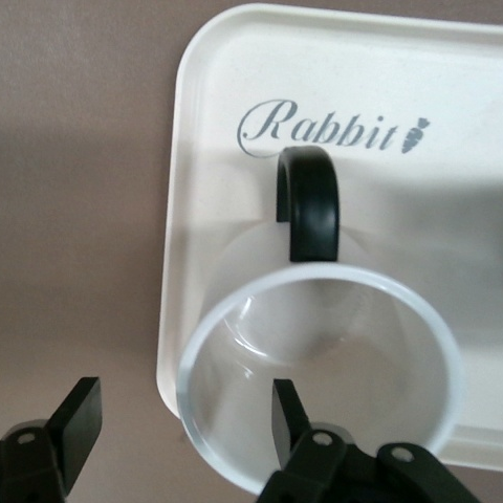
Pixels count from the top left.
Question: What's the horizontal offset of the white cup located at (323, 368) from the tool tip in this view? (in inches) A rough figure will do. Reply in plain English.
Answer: Compared with the fingertips, the white cup located at (323, 368) sits off to the side by 3 inches right.

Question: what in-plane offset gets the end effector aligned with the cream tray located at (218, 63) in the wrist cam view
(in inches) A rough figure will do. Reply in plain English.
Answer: The lateral and vertical move bringing the gripper in line with the cream tray located at (218, 63) is 1 inch right and 6 inches up.

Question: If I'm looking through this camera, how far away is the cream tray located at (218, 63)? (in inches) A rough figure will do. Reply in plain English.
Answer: The distance between the camera and the cream tray located at (218, 63) comes out to 7 inches.

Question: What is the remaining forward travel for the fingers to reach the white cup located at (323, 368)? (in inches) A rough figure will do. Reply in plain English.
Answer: Measured along the approach axis, the fingertips are short of the white cup located at (323, 368) by 2 inches.

